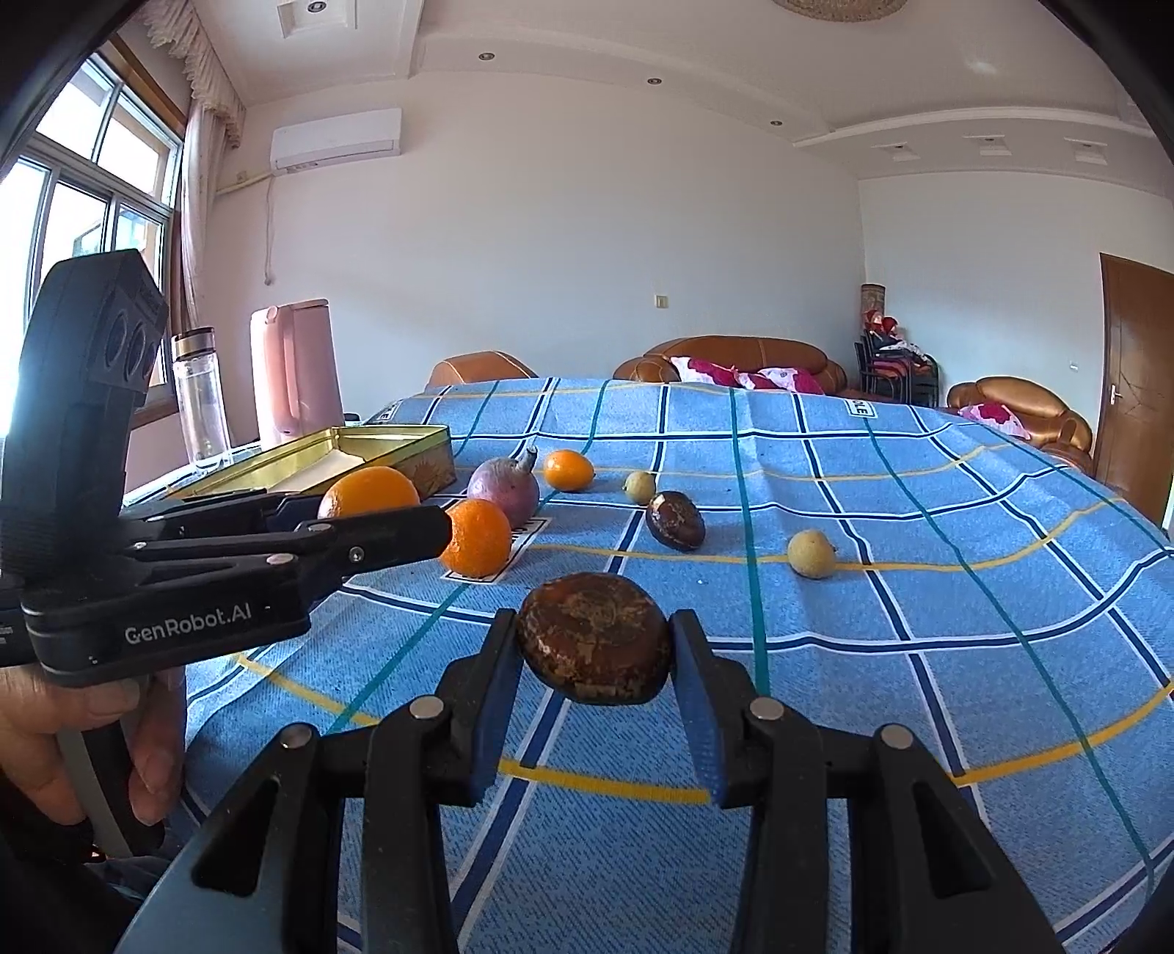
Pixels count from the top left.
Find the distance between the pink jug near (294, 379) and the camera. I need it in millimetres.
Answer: 472 mm from the camera.
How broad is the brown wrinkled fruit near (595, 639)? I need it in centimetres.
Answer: About 3.7 cm across.
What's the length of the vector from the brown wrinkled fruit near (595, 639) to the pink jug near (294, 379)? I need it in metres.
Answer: I get 0.568 m.
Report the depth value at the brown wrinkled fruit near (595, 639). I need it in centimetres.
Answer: Close to 10.1 cm.
